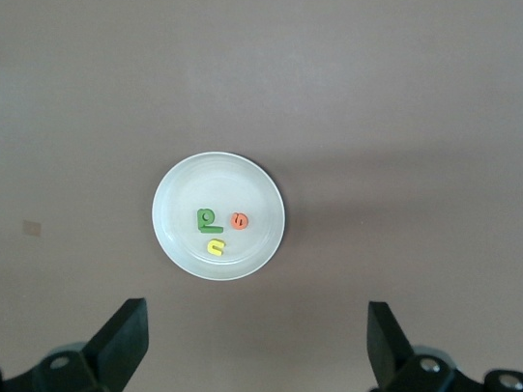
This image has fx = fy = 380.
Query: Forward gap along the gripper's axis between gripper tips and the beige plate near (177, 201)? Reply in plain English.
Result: Around 41.2 centimetres forward.
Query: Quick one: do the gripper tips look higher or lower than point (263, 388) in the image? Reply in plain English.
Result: In the image, the gripper tips appear higher than point (263, 388).
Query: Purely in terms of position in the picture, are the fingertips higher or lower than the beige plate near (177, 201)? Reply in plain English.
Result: In the picture, the fingertips appear lower than the beige plate near (177, 201).
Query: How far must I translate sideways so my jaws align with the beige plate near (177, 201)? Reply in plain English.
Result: 15.2 centimetres left to line up with the beige plate near (177, 201).
